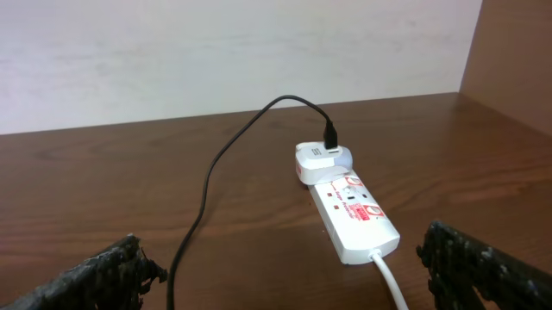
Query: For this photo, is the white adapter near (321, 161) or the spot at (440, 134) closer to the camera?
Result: the white adapter near (321, 161)
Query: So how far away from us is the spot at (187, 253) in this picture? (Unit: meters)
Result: 0.301 meters
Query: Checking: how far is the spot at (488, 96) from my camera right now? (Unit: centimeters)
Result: 59.8 centimeters
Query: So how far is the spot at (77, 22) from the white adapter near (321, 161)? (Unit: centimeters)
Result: 49.5 centimeters
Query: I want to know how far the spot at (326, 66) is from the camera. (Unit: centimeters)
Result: 60.1 centimeters
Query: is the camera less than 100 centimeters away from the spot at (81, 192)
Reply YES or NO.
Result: YES
